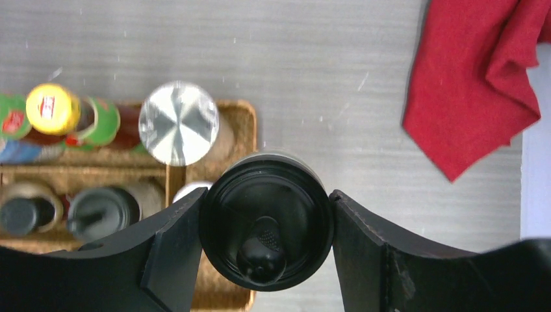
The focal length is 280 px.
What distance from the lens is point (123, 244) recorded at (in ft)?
0.244

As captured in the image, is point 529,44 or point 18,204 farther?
point 529,44

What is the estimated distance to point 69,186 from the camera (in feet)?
1.265

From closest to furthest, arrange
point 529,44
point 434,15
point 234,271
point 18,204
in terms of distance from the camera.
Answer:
1. point 234,271
2. point 18,204
3. point 529,44
4. point 434,15

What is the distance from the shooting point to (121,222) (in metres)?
0.278

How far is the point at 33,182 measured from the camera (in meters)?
0.381

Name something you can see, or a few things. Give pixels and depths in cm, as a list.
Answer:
- black-capped shaker (262,250): 9.6 cm
- black-capped bottle (266,231): 10.4 cm

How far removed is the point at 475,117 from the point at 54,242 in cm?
55.7

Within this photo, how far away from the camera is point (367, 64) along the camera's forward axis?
40.1cm

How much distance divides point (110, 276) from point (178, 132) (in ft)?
0.622

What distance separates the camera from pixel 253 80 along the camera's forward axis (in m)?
0.397

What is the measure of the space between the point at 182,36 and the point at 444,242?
1.555 feet

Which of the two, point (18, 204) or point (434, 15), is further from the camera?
point (434, 15)

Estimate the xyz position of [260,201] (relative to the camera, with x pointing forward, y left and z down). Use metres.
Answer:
(0.124, 0.005, 0.019)

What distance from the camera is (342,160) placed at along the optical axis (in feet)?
1.304

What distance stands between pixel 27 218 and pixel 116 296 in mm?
306

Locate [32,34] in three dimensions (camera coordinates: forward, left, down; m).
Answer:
(0.391, 0.337, -0.175)

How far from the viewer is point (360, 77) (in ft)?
1.313
